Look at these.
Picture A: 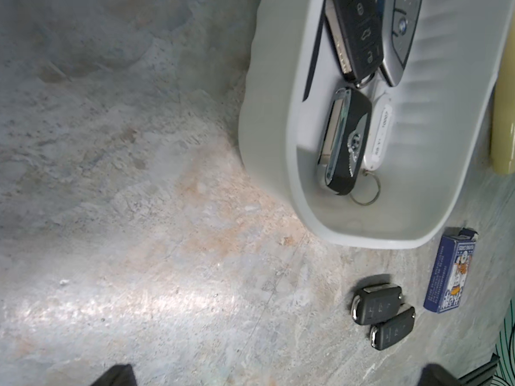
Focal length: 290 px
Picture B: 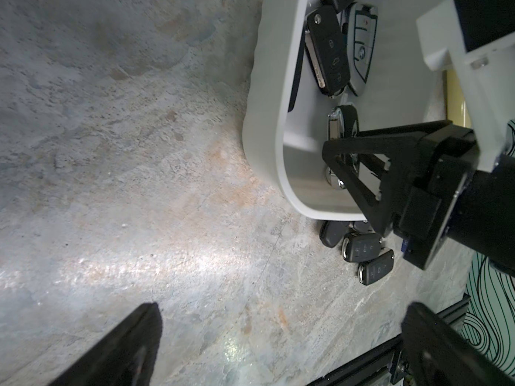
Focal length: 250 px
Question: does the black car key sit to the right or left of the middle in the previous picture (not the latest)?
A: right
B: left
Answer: A: right

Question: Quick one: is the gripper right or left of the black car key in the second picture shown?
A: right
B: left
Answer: B: left

